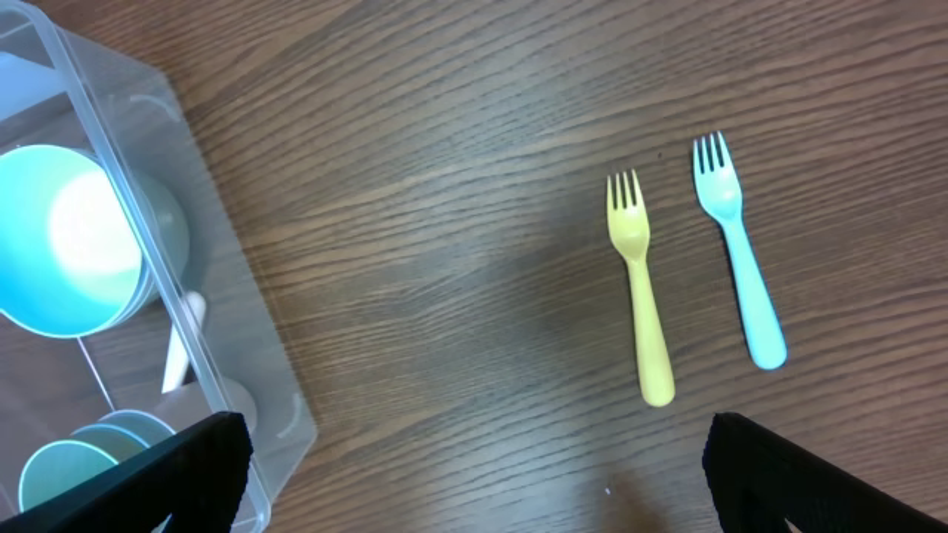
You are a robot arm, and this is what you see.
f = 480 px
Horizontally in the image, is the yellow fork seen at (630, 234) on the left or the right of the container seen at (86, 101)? right
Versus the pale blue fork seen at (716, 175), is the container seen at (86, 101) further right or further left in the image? left
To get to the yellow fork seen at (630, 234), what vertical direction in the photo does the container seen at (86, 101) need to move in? down
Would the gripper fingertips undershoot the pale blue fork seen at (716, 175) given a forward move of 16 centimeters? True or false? true
